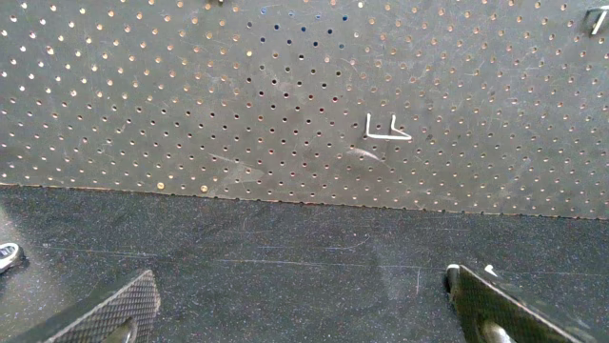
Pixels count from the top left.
Give the along-axis distance from the fingertip plane to the pegboard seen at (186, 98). Tell me briefly. Looks like 24.7 centimeters.
What about the metal hook seen at (404, 137), within 10 centimeters of the jaw tips? Answer yes or no. no
Which side would I find the pegboard on relative to my fingers, left or right? Tell me briefly. Left, that's it.
